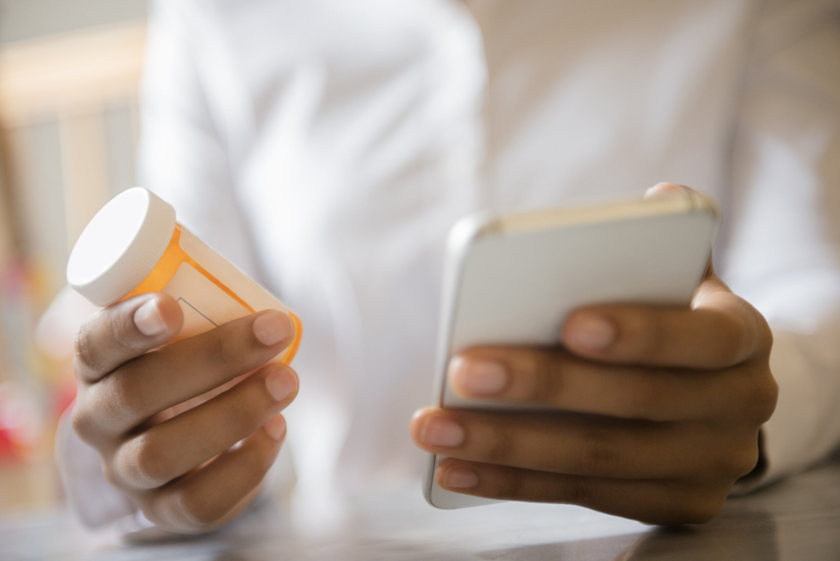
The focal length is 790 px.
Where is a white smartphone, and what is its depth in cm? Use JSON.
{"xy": [559, 280], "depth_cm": 20.1}
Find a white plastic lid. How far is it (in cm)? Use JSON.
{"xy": [120, 246], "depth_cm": 22.1}
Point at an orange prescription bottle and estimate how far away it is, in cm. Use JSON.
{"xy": [163, 266], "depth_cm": 22.7}
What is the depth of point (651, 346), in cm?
20.4
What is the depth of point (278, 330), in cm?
23.2
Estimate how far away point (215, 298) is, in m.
0.24
